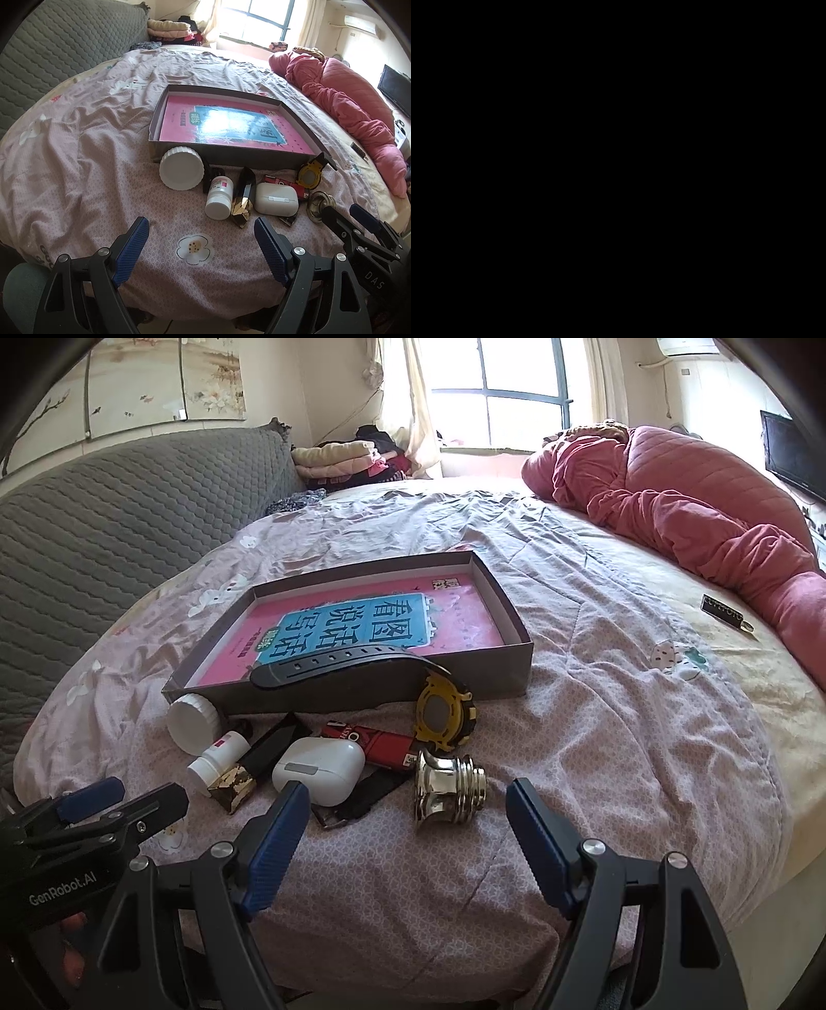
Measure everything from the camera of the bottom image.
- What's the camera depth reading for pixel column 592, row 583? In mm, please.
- That's 344 millimeters.
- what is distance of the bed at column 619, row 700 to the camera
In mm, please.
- It's about 193 millimeters away.
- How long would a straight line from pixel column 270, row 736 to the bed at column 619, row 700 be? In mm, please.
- approx 249 millimeters
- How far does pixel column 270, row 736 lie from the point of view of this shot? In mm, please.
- It's 203 millimeters away.
